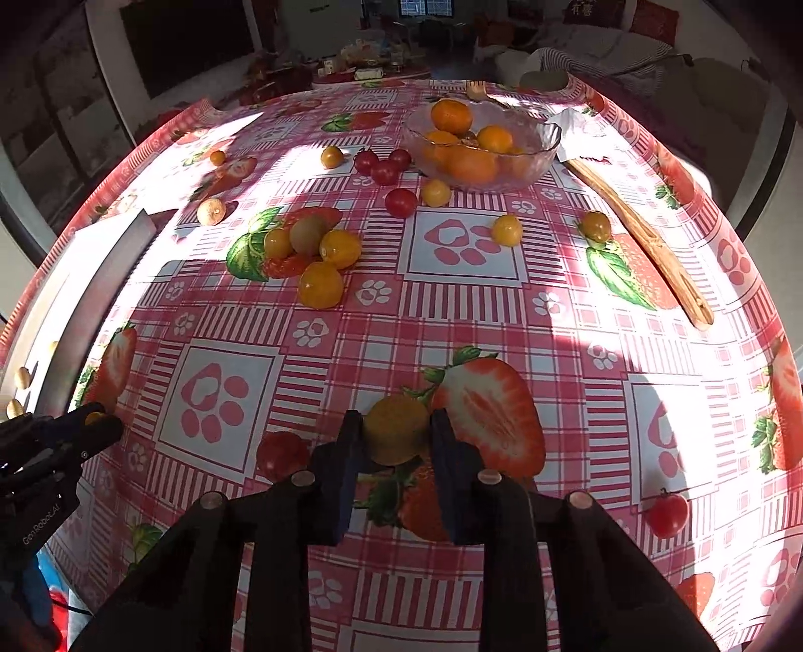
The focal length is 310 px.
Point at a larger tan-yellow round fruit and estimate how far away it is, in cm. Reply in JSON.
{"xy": [394, 426], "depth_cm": 10.6}
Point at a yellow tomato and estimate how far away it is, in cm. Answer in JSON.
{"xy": [341, 248], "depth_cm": 16.4}
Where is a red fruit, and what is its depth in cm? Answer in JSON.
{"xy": [282, 454], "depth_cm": 11.0}
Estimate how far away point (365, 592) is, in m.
0.093
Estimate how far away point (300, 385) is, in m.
0.143
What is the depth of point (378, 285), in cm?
16.9
